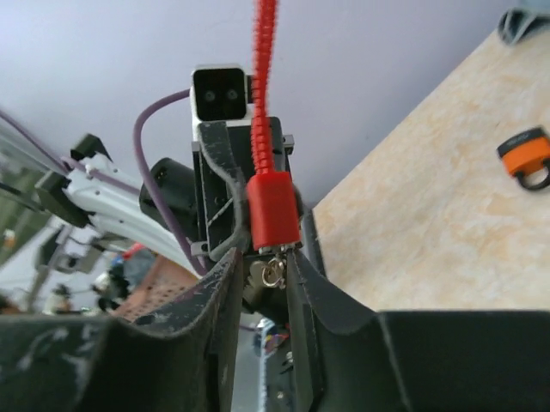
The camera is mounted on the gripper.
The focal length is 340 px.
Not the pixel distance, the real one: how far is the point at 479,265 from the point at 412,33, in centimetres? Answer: 48.2
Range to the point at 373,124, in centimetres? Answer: 70.7
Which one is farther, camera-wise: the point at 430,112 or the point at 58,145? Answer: point at 58,145
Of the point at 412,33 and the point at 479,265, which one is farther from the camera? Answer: point at 412,33
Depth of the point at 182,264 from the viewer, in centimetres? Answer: 50.2
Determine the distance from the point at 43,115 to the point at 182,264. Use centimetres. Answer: 48.1
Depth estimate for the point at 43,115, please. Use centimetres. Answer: 69.2
